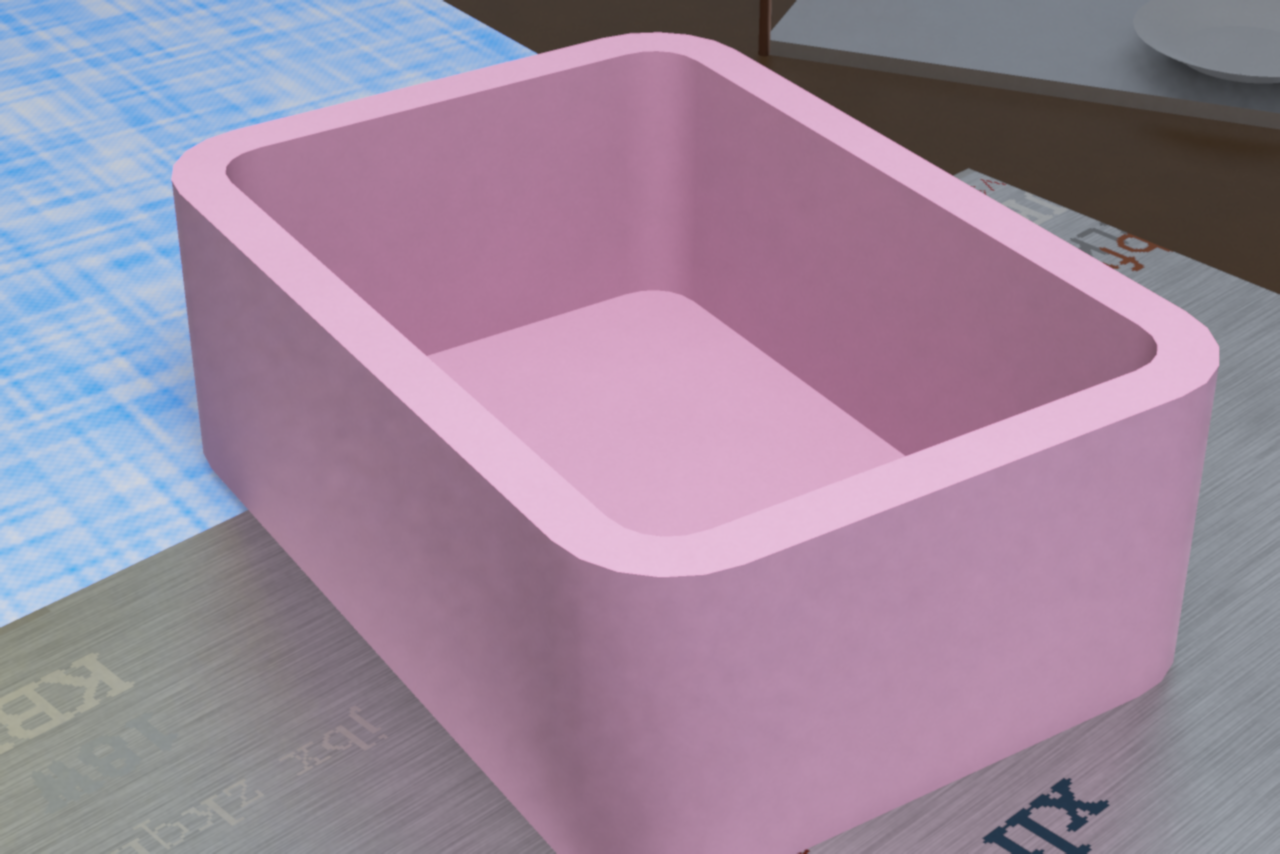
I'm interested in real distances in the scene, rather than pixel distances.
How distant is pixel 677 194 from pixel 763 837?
145 millimetres

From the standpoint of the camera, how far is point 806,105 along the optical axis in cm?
37.1

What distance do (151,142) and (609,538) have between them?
0.787ft

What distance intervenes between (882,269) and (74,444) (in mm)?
134

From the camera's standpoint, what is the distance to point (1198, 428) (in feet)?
0.991

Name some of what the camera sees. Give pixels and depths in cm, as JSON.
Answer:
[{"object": "tray", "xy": [683, 393], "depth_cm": 38.4}]

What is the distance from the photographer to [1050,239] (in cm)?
33.2

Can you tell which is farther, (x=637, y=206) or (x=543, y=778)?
(x=637, y=206)

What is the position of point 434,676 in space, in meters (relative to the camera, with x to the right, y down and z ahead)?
(-0.027, 0.033, 0.313)

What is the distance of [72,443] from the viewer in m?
0.380

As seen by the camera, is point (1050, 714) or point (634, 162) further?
point (634, 162)

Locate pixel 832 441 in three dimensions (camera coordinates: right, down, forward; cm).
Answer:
(3.1, 0.2, 37.1)

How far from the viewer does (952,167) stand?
6.387 ft

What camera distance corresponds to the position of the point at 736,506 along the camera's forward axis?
0.355 meters

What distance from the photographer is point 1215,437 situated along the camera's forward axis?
37.8cm

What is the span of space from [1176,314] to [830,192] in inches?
2.72

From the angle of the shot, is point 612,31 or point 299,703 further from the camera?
point 612,31

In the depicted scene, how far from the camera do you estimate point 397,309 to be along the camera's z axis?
0.386 metres
